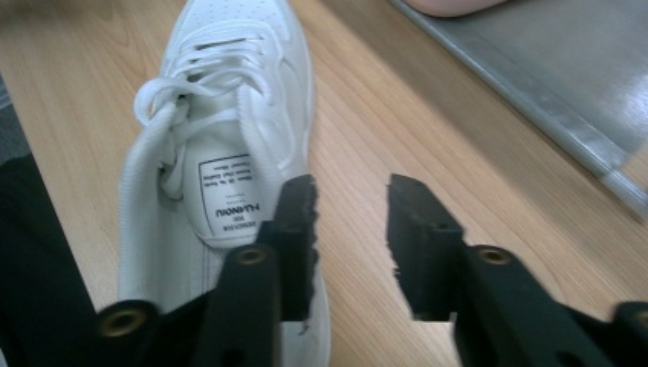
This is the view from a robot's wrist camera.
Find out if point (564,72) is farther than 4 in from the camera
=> Yes
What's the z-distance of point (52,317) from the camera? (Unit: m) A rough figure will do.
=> 0.27 m
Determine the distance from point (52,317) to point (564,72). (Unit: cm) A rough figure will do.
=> 44 cm
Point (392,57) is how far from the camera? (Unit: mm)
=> 255 mm
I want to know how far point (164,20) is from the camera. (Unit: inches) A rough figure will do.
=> 11 in
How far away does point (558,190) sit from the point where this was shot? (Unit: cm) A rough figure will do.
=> 21 cm
